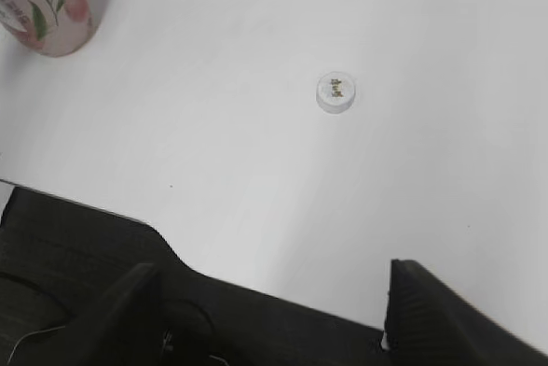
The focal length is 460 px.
The sideways and vertical offset from the gripper's axis to the small white cap at (335, 92) is 5 cm right and 0 cm up.
